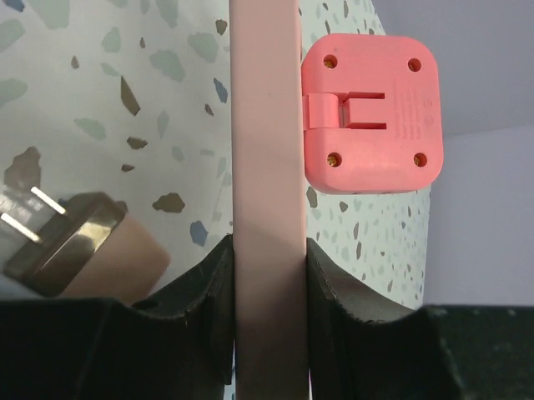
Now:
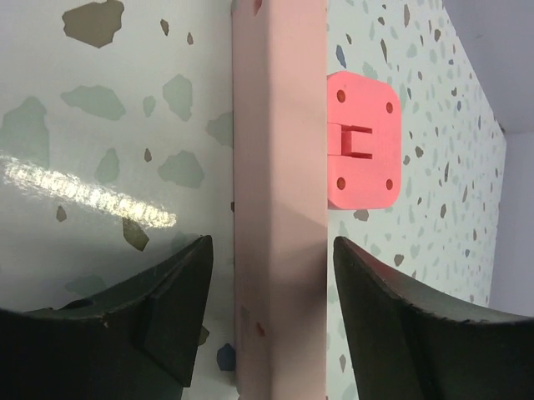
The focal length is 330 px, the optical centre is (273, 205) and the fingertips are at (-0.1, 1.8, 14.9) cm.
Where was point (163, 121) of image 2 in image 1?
[154, 21]
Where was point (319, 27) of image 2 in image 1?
out of view
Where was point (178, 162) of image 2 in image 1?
[165, 56]
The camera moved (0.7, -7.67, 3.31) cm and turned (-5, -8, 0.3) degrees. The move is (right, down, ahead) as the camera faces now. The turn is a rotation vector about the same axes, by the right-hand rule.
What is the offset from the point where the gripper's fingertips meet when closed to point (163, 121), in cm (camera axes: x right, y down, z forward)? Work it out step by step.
Same point in image 1: (154, 21)
Lens distortion: small
With the camera's turn undone = (154, 21) rotated by (5, 8, -0.3) degrees = (198, -10)
Shift in y = -10 - 121 = -131 px
Pixels from centre = -10 - 205 = -215 px
Depth = (focal length * move down - pixels from centre * move ahead) / shift = (330 * (-7.67) - (-215) * 3.31) / (-131) = (-2531.1 - (-711.65)) / (-131) = -1819.45 / (-131) = 13.9 cm
Right of the camera = (x - centre x) * depth / focal length = (163 - 273) * 13.9 / 330 = -4.6 cm
Down from the camera = (y - centre y) * depth / focal length = (121 - 205) * 13.9 / 330 = -3.5 cm
From the fingertips = (right, down, depth) - fingertips = (-4.6, -3.5, 13.9) - (-0.1, 1.8, 14.9) = (-4.5, -5.3, -1.0) cm
Would the fingertips close on that exact spot? no
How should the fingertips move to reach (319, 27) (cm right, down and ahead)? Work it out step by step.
Same point in image 1: out of view, so can't triangulate
Depth by eye ~ 13.4 cm
Right of the camera = (x - centre x) * depth / focal length = (319 - 273) * 13.4 / 330 = 1.9 cm
Down from the camera = (y - centre y) * depth / focal length = (27 - 205) * 13.4 / 330 = -7.2 cm
From the fingertips = (right, down, depth) - fingertips = (1.9, -7.2, 13.4) - (-0.1, 1.8, 14.9) = (2.0, -9.0, -1.5) cm
Would the fingertips close on that exact spot? no
